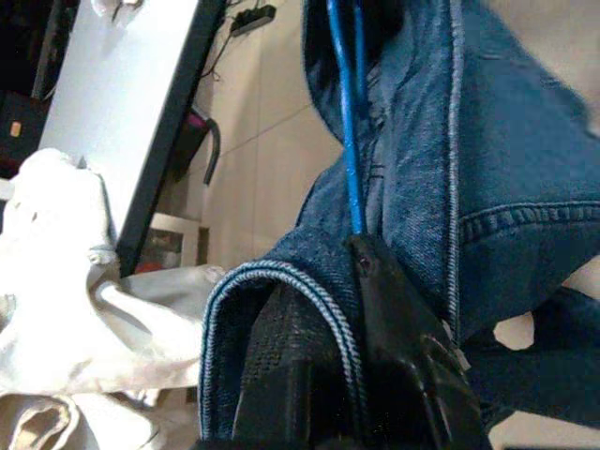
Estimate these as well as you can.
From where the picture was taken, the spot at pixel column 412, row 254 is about 9cm away.
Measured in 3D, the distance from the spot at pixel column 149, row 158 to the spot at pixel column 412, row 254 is 26cm.
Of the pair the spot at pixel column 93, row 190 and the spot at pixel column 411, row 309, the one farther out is the spot at pixel column 93, row 190.
